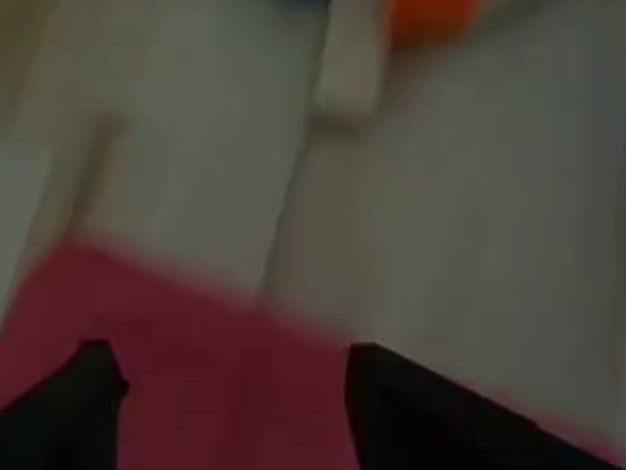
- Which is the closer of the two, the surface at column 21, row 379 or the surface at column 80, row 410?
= surface at column 80, row 410
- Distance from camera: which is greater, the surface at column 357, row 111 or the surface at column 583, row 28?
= surface at column 583, row 28
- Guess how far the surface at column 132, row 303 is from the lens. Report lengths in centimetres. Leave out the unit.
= 25.0
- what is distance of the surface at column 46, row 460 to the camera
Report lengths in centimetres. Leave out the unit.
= 6.2
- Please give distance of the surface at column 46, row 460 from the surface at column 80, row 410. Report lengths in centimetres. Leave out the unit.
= 1.2
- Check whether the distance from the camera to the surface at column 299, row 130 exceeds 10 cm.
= yep
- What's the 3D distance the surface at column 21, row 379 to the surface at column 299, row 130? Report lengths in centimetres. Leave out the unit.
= 14.6
